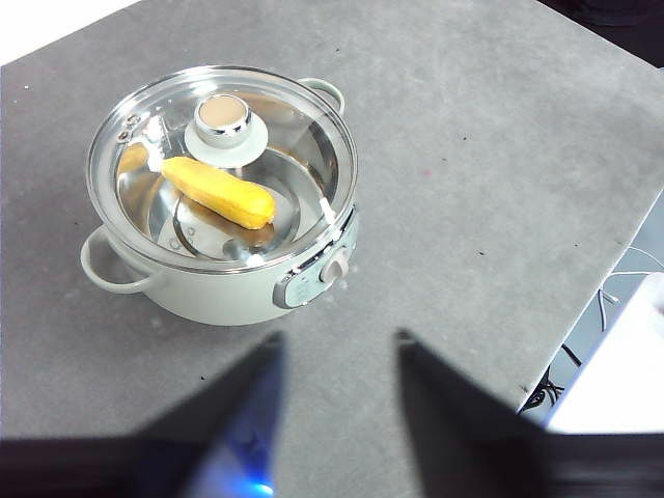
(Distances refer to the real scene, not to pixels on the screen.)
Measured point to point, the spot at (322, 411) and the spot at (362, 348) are 77 mm apart.
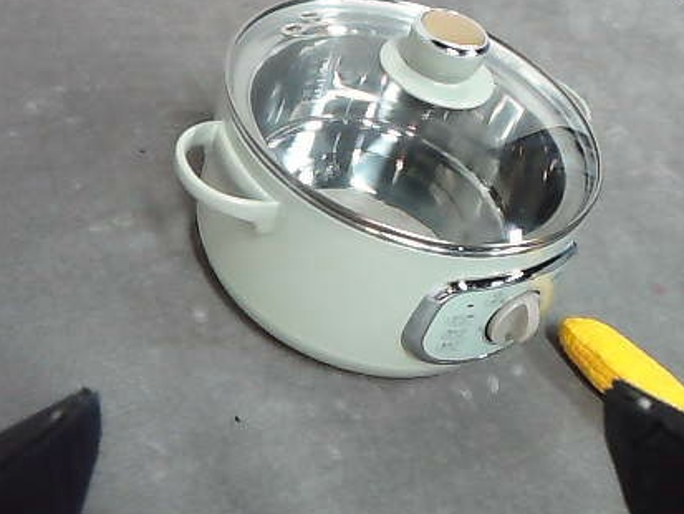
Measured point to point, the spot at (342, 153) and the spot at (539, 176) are 145 mm apart.
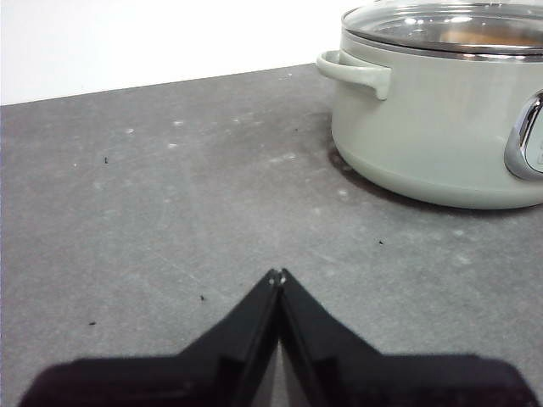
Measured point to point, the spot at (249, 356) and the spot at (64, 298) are 248 mm apart.
